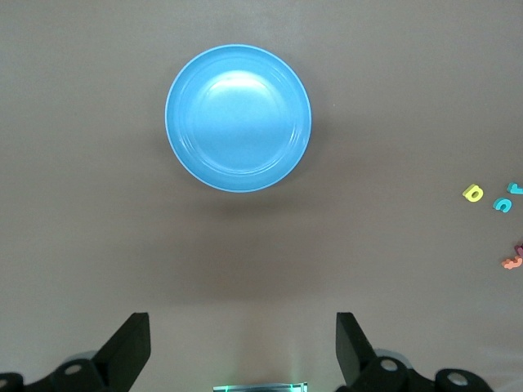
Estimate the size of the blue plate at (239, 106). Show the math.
True size ≈ 19.5 cm
Opposite edges: (238, 45), (238, 191)
Size in the image = 191 − 45 = 146 px
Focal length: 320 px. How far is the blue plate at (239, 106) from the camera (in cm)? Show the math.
Depth = focal length × true size / size in the image = 320 × 19.5 / 146 = 42.7 cm
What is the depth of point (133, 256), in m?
0.524
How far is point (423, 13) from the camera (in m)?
0.408
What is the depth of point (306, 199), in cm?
49.7
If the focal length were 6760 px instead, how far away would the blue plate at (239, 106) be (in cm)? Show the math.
Depth = focal length × true size / size in the image = 6760 × 19.5 / 146 = 902.9 cm
